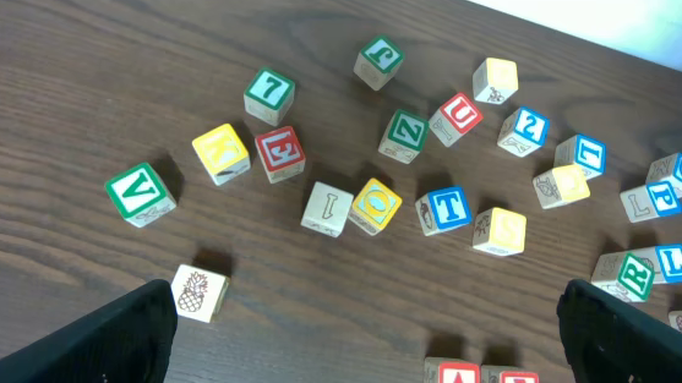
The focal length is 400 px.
(1) Determine whether the yellow cube at pixel (376, 203) is narrower than 4 centimeters.
Solution: Yes
(2) How far is the block at pixel (136, 189) from me, looking through this camera?
Solution: 26.4 centimeters
(3) The yellow cube at pixel (376, 203) — depth?
Solution: 29.7 centimeters
